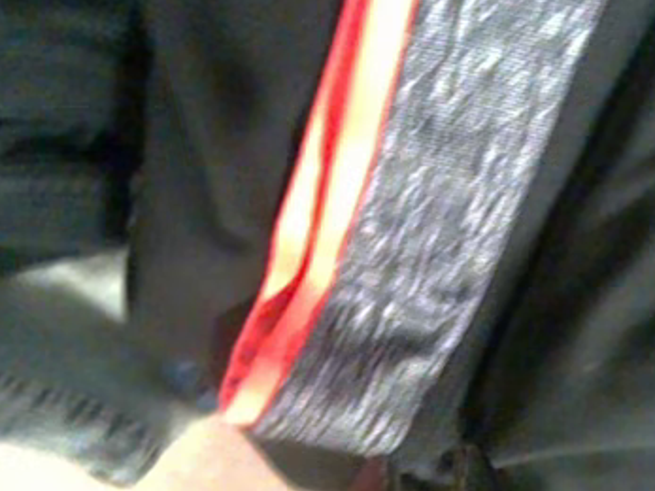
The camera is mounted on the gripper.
Depth of pixel [287, 261] from the viewer?
Answer:
That's 6.3 in.
Does pixel [16, 148] lie farther from the camera than pixel [484, 70]? Return a boolean.
Answer:
True
Distance of pixel [282, 8] from the lens?
Answer:
It's 5.8 in away.
How far is pixel [57, 225] from where the picture was taken?
Answer:
Depth: 7.3 in.
What's the camera depth reading for pixel [387, 25]?
Answer:
I'd estimate 5.6 in.
How far back from the lens is pixel [89, 440]?
Answer:
Depth: 7.1 in.
Estimate how far pixel [89, 440] lies from pixel [16, 148] in the physical scene.
Answer:
Best guess: 3.3 in.
Distance between pixel [387, 25] and pixel [57, 225] please
Answer:
My estimate is 4.3 in.
